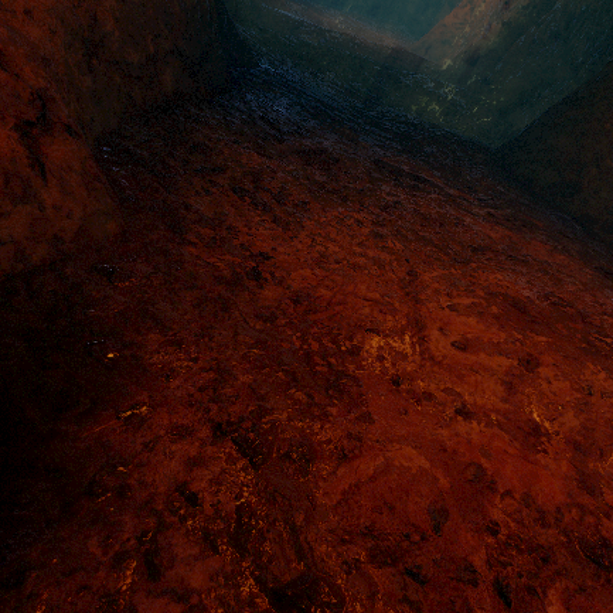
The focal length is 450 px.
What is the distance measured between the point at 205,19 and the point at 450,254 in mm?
2864

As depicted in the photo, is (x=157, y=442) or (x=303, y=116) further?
(x=303, y=116)

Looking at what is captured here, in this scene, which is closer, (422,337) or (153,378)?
(153,378)

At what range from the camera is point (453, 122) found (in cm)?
678

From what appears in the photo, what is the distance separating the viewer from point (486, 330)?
2417 millimetres

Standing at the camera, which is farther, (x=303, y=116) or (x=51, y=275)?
(x=303, y=116)

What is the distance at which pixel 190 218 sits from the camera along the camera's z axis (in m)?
2.52

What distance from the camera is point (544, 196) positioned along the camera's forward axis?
16.1 ft

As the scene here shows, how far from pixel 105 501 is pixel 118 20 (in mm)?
3005

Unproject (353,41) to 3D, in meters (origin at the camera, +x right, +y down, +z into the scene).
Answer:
(0.87, -4.73, 8.80)

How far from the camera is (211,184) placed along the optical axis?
2910mm

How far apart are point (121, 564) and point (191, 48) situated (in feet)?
12.6

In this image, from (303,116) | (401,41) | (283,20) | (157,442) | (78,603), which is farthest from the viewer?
(401,41)

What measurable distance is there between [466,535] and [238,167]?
2.62 m

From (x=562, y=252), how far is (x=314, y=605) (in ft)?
11.5

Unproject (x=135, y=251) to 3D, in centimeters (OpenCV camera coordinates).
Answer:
(-78, -24, 215)

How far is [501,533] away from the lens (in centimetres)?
152

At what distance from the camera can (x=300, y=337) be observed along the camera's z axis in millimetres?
2043

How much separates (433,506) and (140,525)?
0.97 meters

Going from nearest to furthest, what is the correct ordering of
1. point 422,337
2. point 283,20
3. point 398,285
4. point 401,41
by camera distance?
point 422,337 < point 398,285 < point 283,20 < point 401,41

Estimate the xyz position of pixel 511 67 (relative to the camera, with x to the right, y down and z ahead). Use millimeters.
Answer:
(3274, -3739, 7559)

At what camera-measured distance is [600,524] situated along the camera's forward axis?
5.33ft

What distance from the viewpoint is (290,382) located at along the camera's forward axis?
181cm
